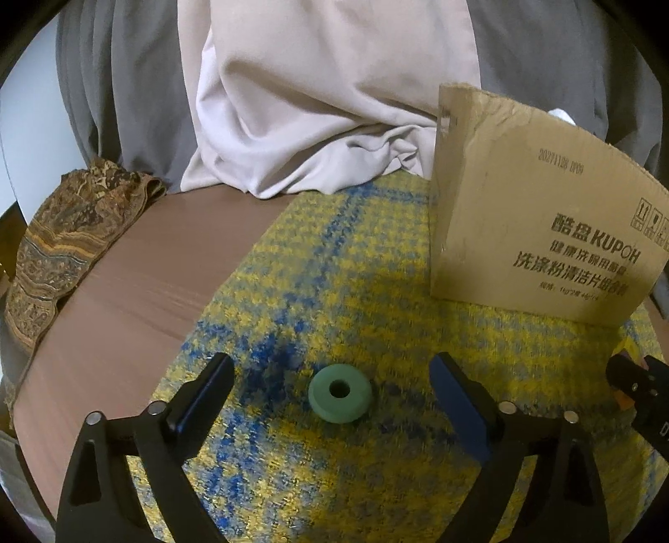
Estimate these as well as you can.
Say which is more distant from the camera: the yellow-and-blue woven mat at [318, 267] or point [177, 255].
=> It's point [177, 255].
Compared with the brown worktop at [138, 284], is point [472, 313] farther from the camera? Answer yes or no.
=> No.
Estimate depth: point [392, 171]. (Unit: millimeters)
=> I'd say 375 millimeters.
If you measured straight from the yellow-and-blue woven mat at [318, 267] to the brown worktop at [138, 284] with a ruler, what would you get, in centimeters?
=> 21.2 centimeters or so.
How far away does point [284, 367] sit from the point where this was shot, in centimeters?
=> About 15.9 centimeters.
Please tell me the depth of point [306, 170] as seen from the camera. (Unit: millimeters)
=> I'd estimate 330 millimeters.
